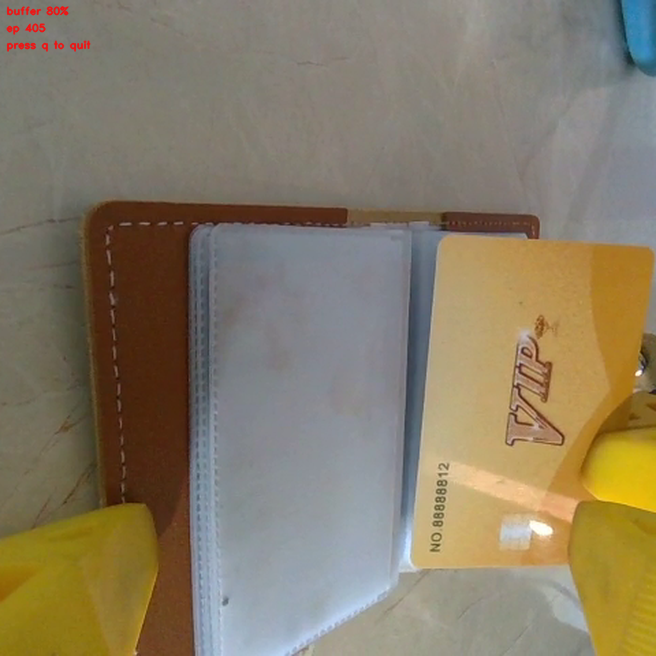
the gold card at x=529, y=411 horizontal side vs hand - Right.
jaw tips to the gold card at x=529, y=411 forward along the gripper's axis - 1.7in.
